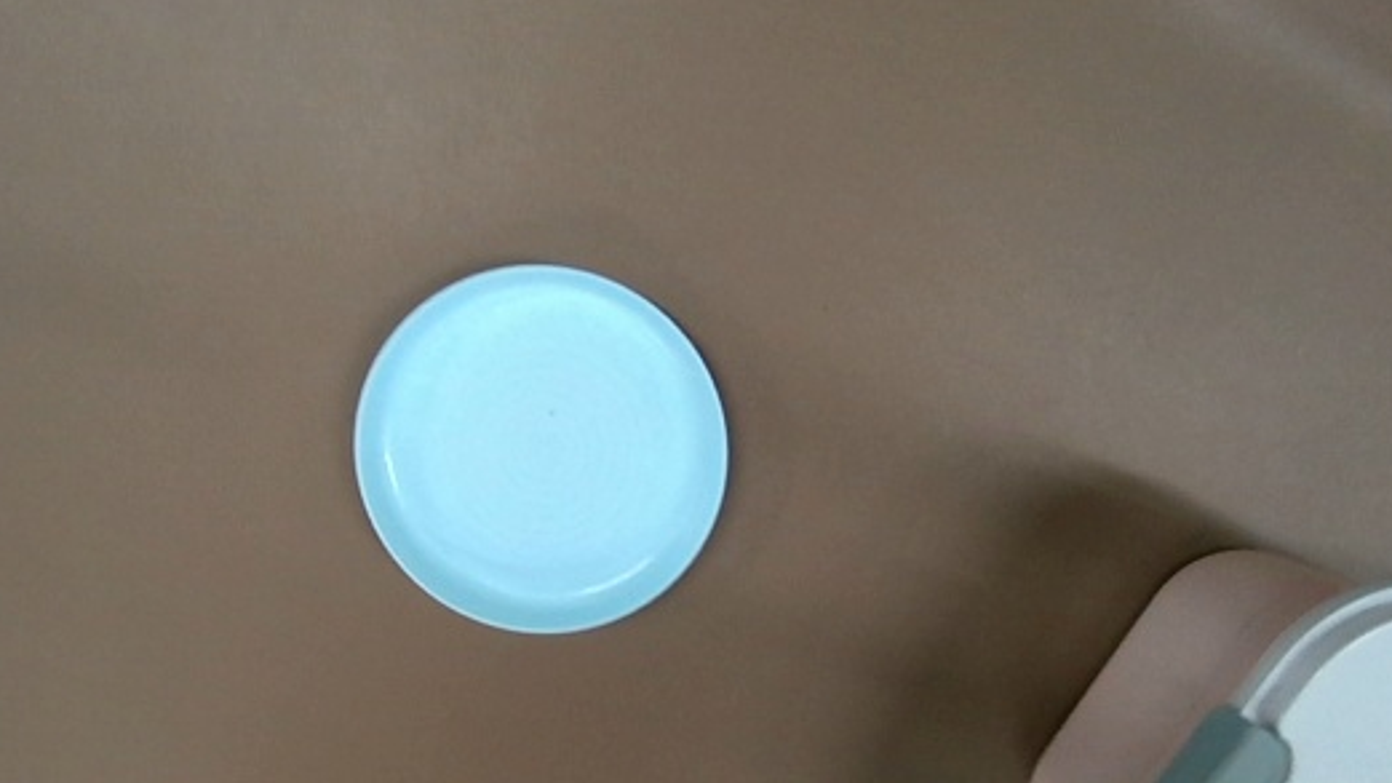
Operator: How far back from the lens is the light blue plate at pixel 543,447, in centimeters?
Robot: The camera is 53.1 centimeters from the light blue plate at pixel 543,447.
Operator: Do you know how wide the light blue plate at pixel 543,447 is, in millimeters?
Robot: Probably around 185 millimeters.
